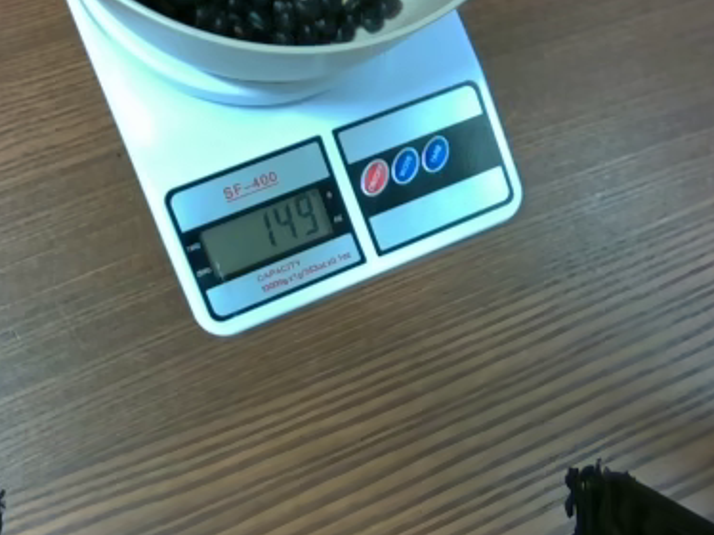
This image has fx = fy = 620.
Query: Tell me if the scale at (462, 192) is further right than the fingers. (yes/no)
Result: Yes
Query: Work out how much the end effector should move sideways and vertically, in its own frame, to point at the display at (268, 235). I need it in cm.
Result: 1.3 cm left and 2.3 cm down
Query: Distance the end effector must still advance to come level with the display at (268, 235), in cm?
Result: 16.2 cm
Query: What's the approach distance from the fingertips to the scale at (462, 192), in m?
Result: 0.184 m
